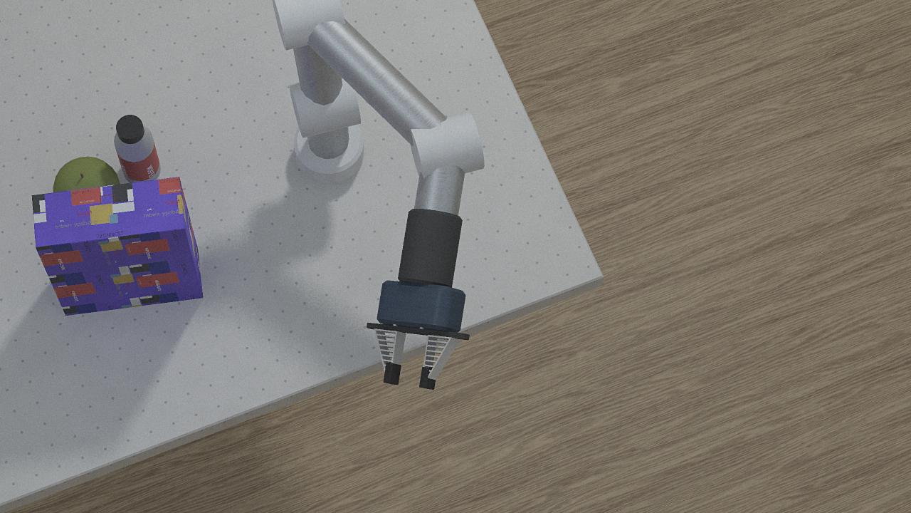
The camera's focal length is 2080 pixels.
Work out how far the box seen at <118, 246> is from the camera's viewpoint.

2.19 meters.

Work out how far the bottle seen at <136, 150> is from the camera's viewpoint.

2.33 meters.

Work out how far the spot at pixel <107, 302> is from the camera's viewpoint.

2.32 meters.

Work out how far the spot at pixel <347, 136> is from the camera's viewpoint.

2.37 meters.

